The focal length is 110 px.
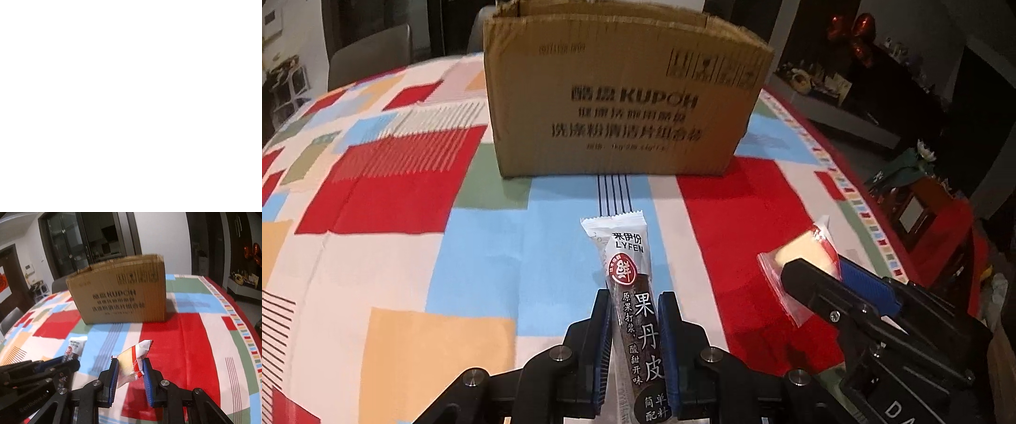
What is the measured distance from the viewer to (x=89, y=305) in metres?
0.28

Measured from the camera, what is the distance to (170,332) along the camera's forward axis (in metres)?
0.24

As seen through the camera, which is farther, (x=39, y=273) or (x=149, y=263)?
(x=39, y=273)

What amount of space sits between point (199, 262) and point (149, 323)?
344.4 centimetres

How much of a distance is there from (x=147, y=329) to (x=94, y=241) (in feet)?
13.29

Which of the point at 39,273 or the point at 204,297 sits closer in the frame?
the point at 204,297

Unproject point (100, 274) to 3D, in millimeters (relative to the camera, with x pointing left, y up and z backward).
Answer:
(62, 92, -221)

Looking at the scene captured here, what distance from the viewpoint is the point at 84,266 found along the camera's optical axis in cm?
167.2

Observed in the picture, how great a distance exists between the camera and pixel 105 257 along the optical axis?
3.14 meters

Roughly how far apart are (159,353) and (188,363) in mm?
58

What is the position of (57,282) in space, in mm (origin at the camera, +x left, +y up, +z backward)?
(672, 345, -876)

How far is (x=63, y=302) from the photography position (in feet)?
1.89

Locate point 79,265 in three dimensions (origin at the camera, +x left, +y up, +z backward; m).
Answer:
(0.832, 0.889, -1.622)

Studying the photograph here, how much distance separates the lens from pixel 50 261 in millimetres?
1438

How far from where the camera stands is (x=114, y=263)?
0.34m

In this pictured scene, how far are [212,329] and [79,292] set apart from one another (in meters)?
0.33

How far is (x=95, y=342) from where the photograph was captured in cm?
26.0

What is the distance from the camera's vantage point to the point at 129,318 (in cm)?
28.3

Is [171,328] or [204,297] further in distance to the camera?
[204,297]

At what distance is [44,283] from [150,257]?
7.484 feet

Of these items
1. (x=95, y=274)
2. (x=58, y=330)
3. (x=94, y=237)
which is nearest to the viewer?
(x=95, y=274)

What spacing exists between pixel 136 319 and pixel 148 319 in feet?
0.09

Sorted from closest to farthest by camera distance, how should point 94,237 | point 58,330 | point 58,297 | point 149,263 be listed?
point 149,263 → point 58,330 → point 58,297 → point 94,237
